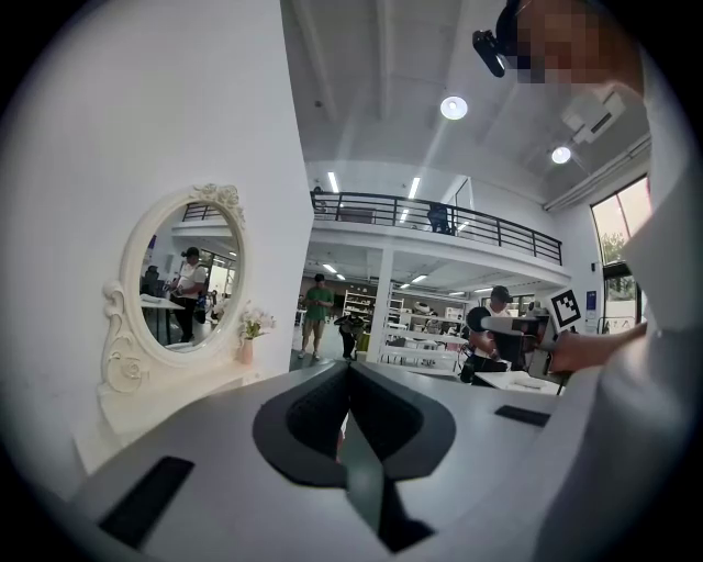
real distance the spot at (x=478, y=247) to the spot at (x=326, y=137): 4.38 meters
distance camera to the spot at (x=478, y=247): 2.95 meters
measured distance the spot at (x=411, y=215) to the spot at (x=491, y=250): 1.94 meters
depth at the spot at (x=454, y=163): 3.21 meters
larger camera distance the spot at (x=341, y=283) or the spot at (x=326, y=137): the spot at (x=341, y=283)
the spot at (x=411, y=215) depth (from camera): 3.48 meters
the spot at (x=257, y=324) depth from viewpoint: 0.70 meters
